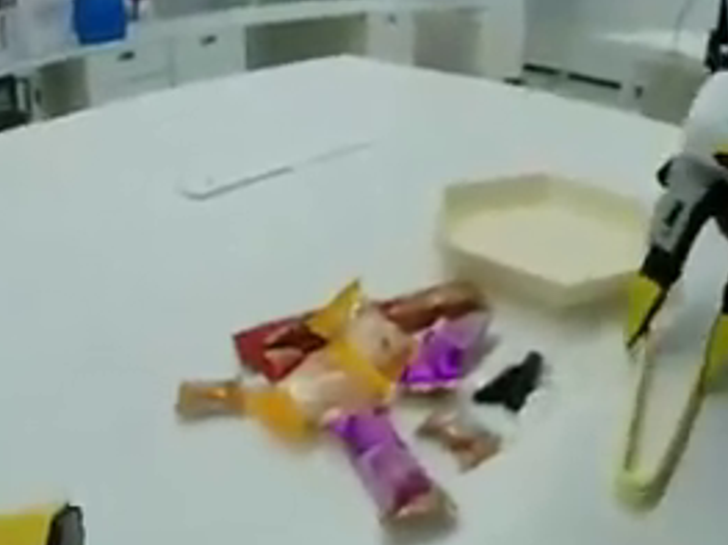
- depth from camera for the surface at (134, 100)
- 42.3 inches
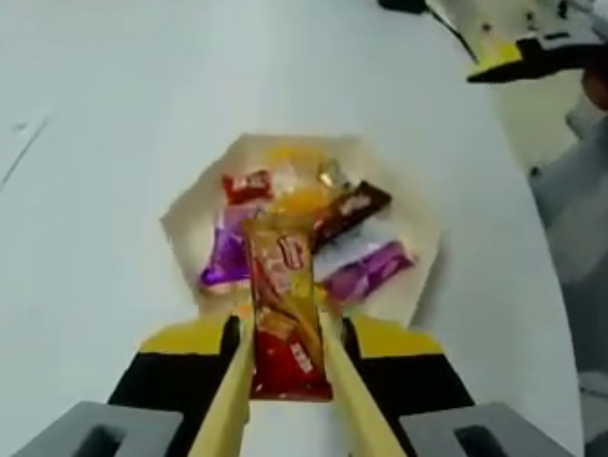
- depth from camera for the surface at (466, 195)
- 13.9 inches
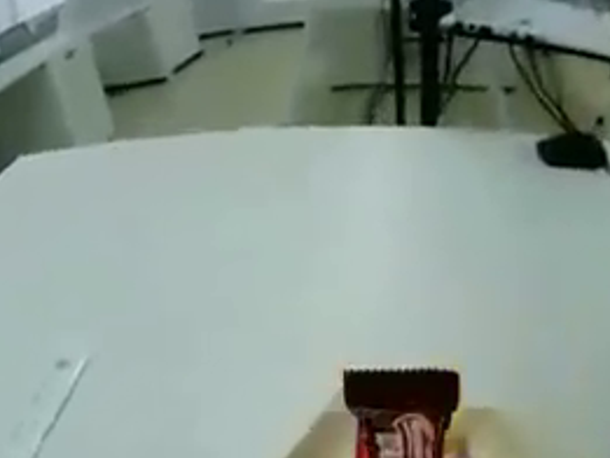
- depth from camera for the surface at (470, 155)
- 24.7 inches
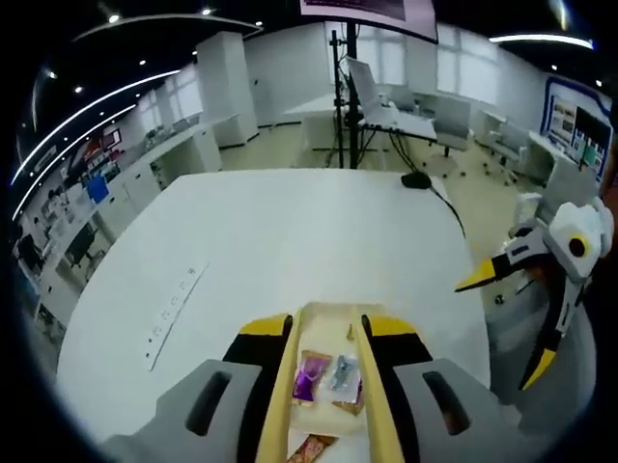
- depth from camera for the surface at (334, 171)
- 26.4 inches
